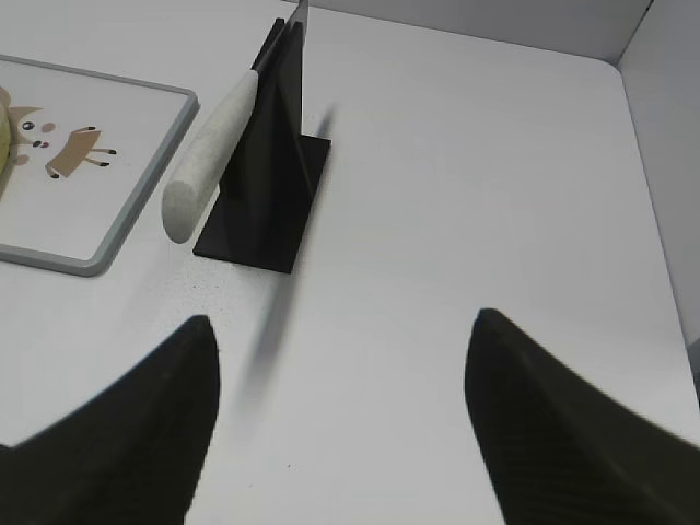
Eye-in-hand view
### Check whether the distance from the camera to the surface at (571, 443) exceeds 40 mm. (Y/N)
Y

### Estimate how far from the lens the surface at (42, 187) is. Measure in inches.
Its depth is about 17 in.

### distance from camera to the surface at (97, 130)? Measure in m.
0.48 m from the camera.

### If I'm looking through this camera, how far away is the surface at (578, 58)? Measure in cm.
I'd estimate 63 cm.

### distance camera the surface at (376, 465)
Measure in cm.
Maybe 33 cm.

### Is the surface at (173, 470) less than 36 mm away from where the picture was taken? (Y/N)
N

